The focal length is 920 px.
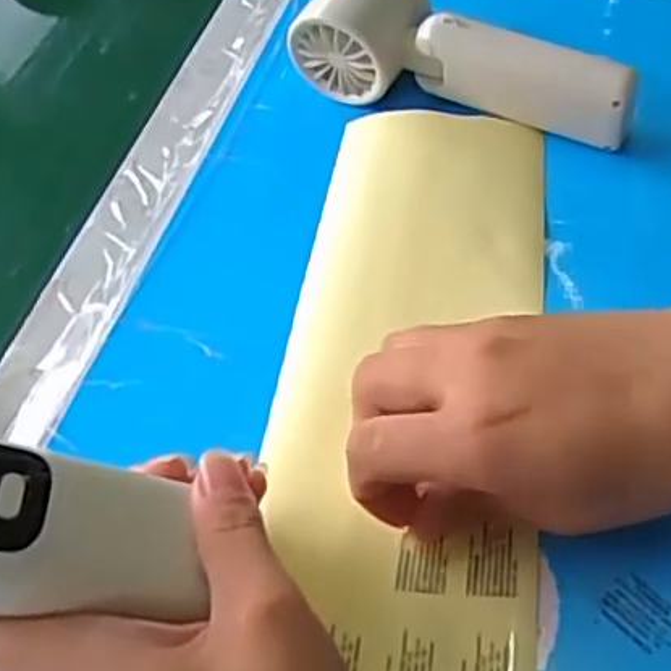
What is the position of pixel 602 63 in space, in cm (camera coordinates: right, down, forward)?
(11.9, -12.1, 38.7)

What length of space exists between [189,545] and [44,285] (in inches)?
7.43

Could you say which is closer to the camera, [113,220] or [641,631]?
[641,631]

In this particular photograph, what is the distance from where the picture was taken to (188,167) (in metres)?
0.449

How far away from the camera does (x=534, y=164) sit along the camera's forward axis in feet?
1.365

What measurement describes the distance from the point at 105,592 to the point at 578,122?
0.891 ft

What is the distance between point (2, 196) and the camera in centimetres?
47.3

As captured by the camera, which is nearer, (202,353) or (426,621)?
(426,621)

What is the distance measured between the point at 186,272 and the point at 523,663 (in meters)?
0.204

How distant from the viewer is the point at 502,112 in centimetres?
42.1

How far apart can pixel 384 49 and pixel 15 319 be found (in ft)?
0.659

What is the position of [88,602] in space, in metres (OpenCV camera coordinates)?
(-0.062, 0.066, 0.265)

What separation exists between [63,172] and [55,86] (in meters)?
0.069

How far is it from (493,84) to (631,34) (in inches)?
4.49

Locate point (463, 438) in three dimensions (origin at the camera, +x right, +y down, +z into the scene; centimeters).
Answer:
(3.7, 2.8, 27.1)

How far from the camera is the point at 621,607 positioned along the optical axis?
11.86 inches

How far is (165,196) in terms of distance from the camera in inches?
17.48

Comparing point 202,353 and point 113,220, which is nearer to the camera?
point 202,353

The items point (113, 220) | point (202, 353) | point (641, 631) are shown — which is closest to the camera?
point (641, 631)

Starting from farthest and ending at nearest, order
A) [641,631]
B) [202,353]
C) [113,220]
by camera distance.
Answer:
1. [113,220]
2. [202,353]
3. [641,631]

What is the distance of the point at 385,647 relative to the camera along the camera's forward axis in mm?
307

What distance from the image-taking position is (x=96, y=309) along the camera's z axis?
16.11 inches

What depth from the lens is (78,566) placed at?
0.263m
